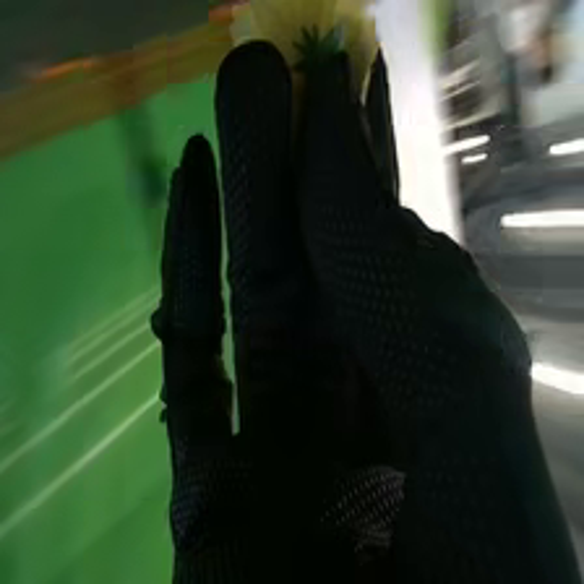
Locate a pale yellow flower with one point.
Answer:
[272, 19]

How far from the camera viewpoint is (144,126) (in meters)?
0.387
